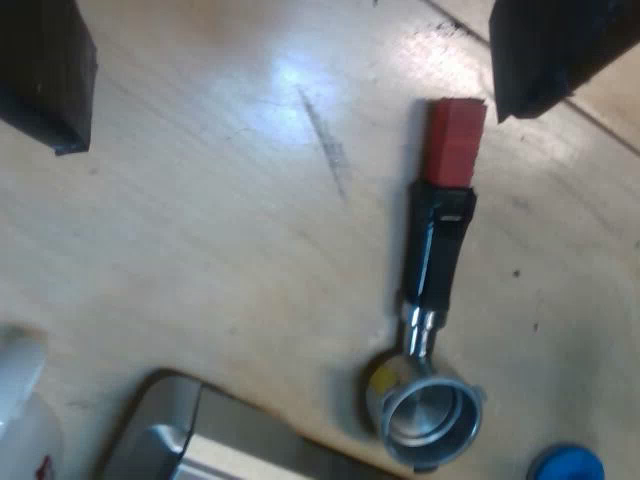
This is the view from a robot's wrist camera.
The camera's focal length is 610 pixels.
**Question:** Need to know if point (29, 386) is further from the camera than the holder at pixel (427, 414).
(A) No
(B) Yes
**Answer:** A

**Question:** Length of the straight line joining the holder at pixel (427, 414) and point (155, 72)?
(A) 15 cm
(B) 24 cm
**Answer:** B

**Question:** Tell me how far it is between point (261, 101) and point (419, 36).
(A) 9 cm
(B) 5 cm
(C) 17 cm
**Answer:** A

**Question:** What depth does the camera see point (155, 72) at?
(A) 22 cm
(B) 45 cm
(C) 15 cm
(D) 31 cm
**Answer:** D

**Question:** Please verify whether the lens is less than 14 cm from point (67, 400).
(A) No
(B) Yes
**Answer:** A

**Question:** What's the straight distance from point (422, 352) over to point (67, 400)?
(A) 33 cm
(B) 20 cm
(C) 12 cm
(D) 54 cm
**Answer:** B

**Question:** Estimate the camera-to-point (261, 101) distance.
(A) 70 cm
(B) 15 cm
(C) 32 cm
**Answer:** C

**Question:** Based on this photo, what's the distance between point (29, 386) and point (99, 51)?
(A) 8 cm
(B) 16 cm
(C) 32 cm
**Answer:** B

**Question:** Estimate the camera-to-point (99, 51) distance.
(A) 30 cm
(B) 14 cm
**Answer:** A

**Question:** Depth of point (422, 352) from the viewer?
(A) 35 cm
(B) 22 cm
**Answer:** A

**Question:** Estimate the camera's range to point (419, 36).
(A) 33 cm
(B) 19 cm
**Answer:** A

